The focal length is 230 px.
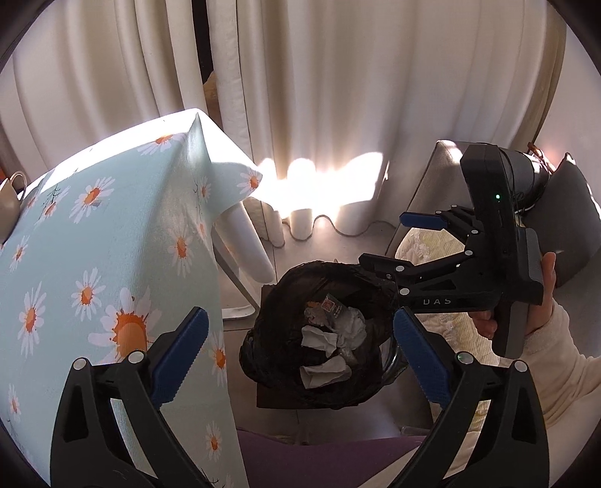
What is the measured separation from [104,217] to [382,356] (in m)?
0.444

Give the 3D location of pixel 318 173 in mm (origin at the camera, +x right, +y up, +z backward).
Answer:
(68, 255, -801)

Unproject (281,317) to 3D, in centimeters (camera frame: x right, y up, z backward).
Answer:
(-3.4, -14.2, -43.4)

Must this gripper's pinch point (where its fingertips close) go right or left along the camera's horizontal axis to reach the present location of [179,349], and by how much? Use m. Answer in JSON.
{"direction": "left", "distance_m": 0.049}

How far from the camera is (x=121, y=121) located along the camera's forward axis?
450 mm

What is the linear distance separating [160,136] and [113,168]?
64 mm

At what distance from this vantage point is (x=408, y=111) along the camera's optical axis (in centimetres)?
58.6

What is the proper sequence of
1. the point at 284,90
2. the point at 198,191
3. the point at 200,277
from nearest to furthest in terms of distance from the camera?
the point at 200,277
the point at 198,191
the point at 284,90

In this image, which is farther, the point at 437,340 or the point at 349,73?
the point at 349,73

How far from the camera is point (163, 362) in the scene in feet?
0.218

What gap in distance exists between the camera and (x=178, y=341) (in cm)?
8.0

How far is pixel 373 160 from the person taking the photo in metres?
0.716

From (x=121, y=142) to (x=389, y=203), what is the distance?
3.113 ft

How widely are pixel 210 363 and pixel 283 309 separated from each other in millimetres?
243

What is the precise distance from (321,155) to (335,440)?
3.085 ft

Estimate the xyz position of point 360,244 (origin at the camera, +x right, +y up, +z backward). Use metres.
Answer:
(0.270, -0.002, -1.000)

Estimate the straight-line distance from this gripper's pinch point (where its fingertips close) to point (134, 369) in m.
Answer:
0.094

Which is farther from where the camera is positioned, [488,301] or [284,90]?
[284,90]

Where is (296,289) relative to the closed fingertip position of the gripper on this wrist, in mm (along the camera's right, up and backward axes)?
(-6, -51, -302)

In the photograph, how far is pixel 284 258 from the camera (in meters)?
0.968

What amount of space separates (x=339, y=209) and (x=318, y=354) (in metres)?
0.646

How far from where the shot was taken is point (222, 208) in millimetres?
357

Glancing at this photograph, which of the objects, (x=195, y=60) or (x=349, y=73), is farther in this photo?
(x=349, y=73)

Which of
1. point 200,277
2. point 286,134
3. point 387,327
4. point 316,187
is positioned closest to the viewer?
point 200,277

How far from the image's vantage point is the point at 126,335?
89 mm

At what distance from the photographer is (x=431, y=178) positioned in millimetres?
520

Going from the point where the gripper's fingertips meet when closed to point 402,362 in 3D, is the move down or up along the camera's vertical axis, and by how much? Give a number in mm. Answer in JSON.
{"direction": "down", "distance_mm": 151}
